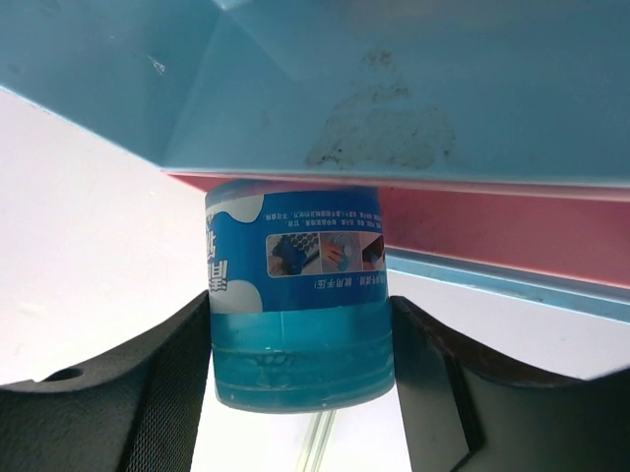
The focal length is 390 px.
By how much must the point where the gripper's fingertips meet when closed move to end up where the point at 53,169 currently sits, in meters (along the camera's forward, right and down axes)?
(0.197, -0.234, -0.080)

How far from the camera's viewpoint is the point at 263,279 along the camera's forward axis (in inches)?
4.16

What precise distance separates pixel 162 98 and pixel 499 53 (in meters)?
0.11

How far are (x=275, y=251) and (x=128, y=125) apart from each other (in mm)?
71

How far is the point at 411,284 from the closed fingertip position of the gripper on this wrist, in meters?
0.57

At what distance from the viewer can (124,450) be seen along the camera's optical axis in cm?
6.0

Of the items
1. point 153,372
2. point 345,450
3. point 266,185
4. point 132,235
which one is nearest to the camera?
point 153,372

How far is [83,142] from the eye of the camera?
0.36 metres

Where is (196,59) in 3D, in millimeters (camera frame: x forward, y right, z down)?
(144, -45, -67)

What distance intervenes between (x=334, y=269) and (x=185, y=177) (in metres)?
0.08

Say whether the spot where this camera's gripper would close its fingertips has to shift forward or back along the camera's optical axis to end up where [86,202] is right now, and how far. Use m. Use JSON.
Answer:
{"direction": "forward", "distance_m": 0.222}

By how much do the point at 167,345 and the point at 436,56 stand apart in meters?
0.09

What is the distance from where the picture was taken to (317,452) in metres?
0.70

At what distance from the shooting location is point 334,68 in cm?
10.1

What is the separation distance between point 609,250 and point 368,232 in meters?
0.07

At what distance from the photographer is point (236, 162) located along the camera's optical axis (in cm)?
11.4

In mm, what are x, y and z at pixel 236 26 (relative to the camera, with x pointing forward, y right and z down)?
(141, -29, -78)

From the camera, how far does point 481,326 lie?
603 mm

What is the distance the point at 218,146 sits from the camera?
0.12 meters

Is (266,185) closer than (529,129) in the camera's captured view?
No

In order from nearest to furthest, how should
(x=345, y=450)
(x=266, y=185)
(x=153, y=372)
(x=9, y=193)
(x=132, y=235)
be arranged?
1. (x=153, y=372)
2. (x=266, y=185)
3. (x=9, y=193)
4. (x=132, y=235)
5. (x=345, y=450)

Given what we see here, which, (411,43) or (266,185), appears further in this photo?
(266,185)

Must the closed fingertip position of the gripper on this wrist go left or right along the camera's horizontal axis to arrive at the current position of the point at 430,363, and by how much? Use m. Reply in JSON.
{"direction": "right", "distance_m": 0.027}

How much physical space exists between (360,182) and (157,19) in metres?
0.10

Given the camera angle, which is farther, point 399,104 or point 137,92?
point 137,92

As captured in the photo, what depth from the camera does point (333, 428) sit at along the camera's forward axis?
707mm

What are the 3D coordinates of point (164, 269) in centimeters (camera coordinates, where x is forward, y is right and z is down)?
(44.8, -17.5, 3.7)
